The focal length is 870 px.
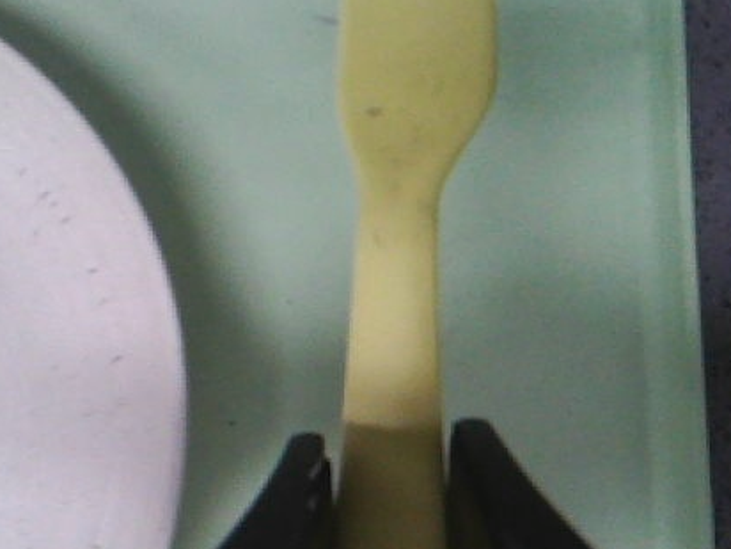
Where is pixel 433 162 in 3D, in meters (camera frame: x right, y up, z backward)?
(0.010, 0.016, -0.127)

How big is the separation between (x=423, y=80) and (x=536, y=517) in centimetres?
6.8

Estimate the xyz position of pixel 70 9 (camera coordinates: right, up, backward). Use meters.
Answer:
(-0.070, 0.063, -0.210)

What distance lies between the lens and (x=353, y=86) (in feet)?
0.43

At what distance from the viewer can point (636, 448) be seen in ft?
0.66

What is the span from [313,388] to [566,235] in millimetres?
70

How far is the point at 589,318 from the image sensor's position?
205 millimetres

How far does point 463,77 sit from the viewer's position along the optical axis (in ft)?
0.42

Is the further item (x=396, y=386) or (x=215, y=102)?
(x=215, y=102)

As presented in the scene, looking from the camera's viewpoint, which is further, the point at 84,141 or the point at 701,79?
the point at 701,79

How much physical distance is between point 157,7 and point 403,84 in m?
0.10

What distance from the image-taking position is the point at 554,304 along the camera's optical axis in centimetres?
20.5

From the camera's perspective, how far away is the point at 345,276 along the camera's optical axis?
20.5cm

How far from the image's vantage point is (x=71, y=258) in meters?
0.20

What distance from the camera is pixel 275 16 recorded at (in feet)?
0.69

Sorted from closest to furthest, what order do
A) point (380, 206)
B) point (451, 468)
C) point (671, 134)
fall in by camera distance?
1. point (451, 468)
2. point (380, 206)
3. point (671, 134)

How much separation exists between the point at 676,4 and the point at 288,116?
0.10m

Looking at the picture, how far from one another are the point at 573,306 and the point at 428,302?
3.68 inches

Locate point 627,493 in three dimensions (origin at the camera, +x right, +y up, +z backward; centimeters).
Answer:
(6.0, -5.0, -20.0)

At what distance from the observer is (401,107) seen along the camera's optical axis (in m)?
0.13

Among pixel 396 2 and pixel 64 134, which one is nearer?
pixel 396 2

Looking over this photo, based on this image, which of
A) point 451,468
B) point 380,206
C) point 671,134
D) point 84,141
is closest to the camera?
point 451,468

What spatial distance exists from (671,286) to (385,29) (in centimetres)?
10.4
